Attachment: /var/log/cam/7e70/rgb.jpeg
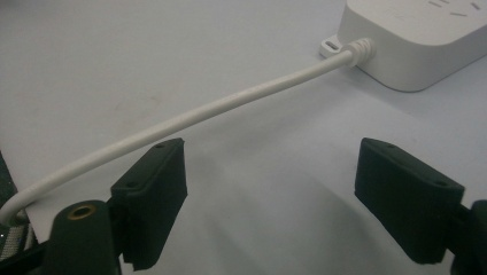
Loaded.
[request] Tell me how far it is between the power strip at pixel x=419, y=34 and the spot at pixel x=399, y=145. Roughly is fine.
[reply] Somewhere around 6 cm.
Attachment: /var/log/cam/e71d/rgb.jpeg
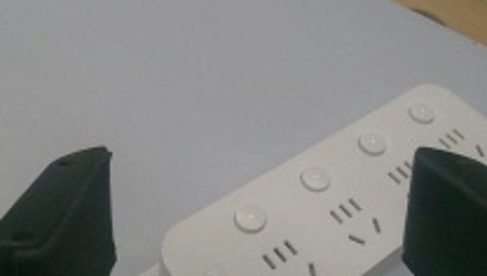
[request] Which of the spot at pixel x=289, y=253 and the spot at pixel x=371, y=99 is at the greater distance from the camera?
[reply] The spot at pixel x=371, y=99 sits farther back.
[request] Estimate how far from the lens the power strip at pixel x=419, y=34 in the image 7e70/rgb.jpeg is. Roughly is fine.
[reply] That's 12 cm.
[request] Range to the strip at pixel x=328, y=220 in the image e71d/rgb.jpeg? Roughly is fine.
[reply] I'd say 24 cm.
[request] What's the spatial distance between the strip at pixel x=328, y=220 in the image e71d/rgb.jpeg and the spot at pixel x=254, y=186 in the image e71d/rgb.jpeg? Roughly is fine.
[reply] Somewhere around 4 cm.
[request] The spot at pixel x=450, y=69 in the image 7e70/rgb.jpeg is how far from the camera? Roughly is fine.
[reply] Estimated at 14 cm.
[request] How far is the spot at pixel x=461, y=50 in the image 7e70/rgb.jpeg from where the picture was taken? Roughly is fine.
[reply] Maybe 13 cm.
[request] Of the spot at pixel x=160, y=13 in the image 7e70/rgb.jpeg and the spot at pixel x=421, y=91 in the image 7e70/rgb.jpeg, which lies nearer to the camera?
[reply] Looks like the spot at pixel x=421, y=91 in the image 7e70/rgb.jpeg.
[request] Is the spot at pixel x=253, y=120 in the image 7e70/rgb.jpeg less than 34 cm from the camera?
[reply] yes
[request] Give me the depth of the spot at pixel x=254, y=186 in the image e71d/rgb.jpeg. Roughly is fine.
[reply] About 25 cm from the camera.
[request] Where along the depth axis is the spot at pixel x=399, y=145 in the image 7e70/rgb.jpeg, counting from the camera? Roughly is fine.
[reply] About 12 cm.
